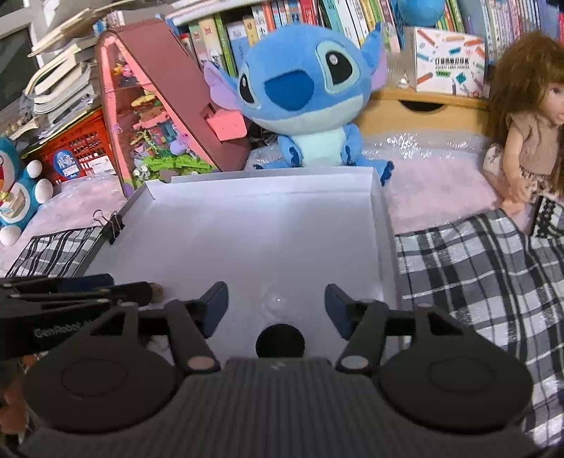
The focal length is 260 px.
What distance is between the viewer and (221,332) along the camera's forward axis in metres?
0.192

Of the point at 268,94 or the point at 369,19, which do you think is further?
the point at 369,19

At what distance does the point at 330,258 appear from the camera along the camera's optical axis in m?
0.227

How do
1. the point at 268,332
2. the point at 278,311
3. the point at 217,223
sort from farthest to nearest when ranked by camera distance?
the point at 217,223, the point at 278,311, the point at 268,332

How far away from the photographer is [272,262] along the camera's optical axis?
0.233m

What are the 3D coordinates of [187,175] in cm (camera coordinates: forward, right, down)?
(31.6, -11.5, -6.1)

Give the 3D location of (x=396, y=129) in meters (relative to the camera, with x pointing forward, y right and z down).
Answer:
(0.331, 0.168, -0.135)

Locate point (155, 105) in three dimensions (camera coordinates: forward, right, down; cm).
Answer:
(27.2, -14.9, -14.5)

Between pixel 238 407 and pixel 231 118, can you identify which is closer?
pixel 238 407

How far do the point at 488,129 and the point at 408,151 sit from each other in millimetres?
149

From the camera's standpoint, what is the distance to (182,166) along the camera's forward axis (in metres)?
0.319

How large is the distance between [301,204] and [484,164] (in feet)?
0.861

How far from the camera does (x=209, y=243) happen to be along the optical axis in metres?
0.261

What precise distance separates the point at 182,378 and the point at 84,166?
1.864 feet

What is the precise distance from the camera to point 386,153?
1.081 feet

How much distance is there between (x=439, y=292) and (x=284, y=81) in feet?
0.742

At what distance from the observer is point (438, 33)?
0.234 m

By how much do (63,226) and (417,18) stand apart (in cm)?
63.9

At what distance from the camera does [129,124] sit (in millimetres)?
288

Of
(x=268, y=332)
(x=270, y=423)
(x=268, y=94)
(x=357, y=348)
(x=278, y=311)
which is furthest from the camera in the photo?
(x=268, y=94)

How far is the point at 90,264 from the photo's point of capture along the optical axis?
23.8 cm

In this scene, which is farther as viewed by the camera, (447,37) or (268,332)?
(447,37)

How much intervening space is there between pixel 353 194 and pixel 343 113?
8.8cm
